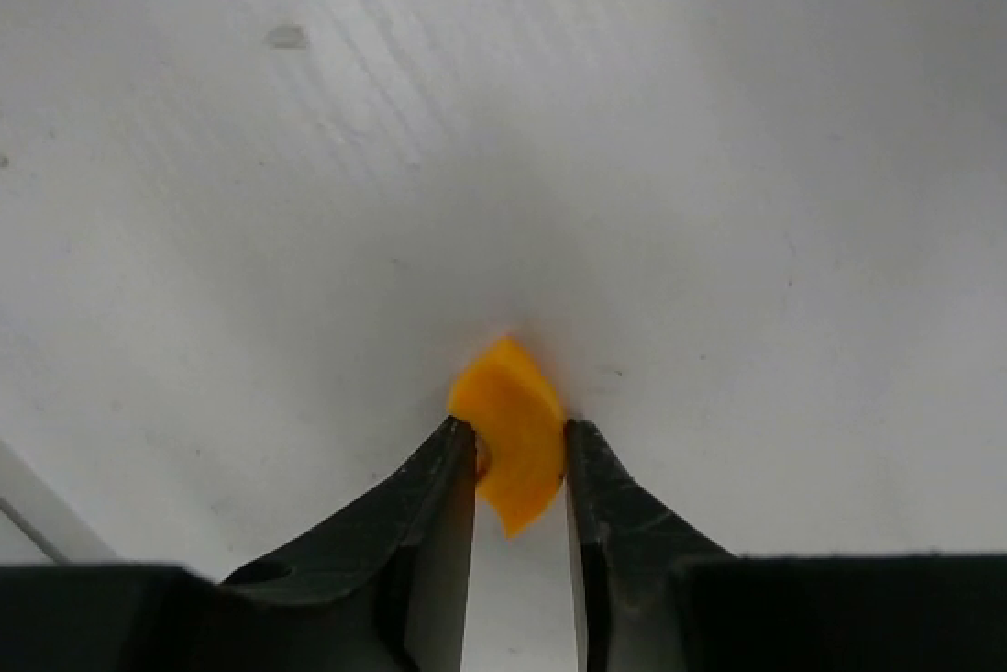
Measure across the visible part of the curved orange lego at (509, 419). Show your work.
Physical size ≈ 3.6 cm
Edge pixels: (486, 353), (542, 513)
Size in pixels = sqrt((542 - 486)^2 + (513 - 353)^2) = 170 px
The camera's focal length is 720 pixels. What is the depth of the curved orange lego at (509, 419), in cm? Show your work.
Depth = focal length * physical size / size in pixels = 720 * 3.6 / 170 = 15.2 cm
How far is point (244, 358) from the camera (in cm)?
14.5
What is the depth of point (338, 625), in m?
0.057
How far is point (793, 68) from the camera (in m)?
0.119
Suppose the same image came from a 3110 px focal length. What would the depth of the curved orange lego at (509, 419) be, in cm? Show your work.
Depth = focal length * physical size / size in pixels = 3110 * 3.6 / 170 = 65.9 cm
